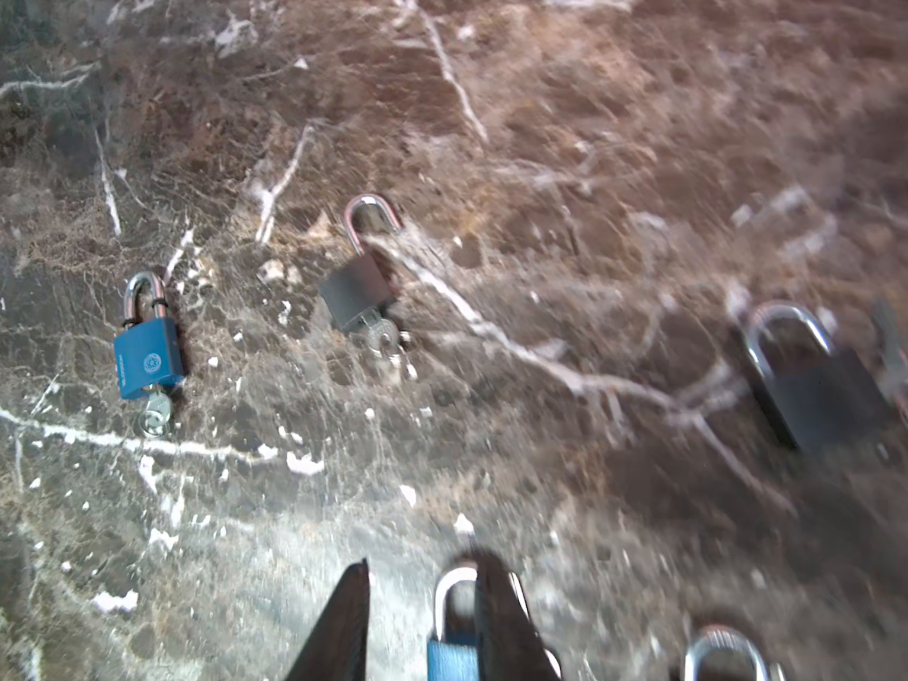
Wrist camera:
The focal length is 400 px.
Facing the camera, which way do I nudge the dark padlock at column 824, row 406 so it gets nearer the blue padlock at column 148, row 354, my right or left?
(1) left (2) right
2
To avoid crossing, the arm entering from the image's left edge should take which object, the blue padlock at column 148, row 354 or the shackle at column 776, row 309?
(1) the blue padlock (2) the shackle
1
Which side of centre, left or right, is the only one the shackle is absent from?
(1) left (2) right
1
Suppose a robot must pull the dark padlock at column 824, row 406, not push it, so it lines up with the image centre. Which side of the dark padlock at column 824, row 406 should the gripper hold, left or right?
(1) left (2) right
1
